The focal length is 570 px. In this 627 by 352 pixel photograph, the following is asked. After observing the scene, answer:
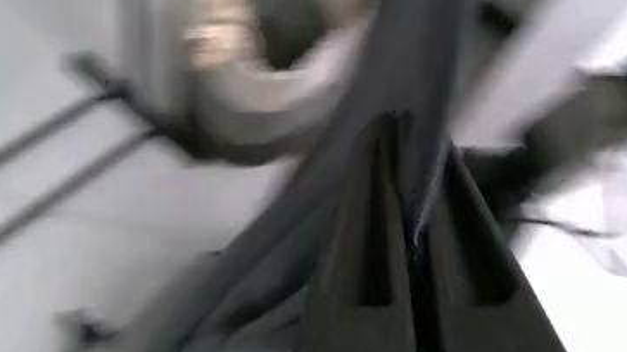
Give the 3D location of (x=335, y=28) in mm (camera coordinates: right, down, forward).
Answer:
(48, -309, 1163)

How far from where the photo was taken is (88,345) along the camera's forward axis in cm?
103.7

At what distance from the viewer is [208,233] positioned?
120.4 centimetres

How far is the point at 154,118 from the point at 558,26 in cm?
87.2

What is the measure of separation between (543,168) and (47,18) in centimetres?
127.4

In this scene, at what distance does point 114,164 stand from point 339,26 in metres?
0.566

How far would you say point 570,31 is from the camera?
957 millimetres

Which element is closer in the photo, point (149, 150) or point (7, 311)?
point (7, 311)

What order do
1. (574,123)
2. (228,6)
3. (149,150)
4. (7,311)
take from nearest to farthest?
1. (574,123)
2. (228,6)
3. (7,311)
4. (149,150)

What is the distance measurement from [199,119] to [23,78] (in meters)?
0.453

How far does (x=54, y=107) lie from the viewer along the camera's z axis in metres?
1.284

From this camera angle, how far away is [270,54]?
140.9cm

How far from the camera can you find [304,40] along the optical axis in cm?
133.0

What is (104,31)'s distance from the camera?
4.706 feet

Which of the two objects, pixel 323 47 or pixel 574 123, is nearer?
pixel 574 123

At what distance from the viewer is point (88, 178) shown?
1209mm

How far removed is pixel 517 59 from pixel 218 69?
562mm

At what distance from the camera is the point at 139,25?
108.3 centimetres

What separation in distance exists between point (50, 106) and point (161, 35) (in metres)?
0.343

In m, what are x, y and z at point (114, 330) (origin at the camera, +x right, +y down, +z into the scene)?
(-0.359, 0.281, 1.061)

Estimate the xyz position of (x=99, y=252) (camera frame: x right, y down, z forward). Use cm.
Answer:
(-41.5, 14.9, 113.1)

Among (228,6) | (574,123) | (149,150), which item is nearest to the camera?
(574,123)

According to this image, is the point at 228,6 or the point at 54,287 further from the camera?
the point at 54,287
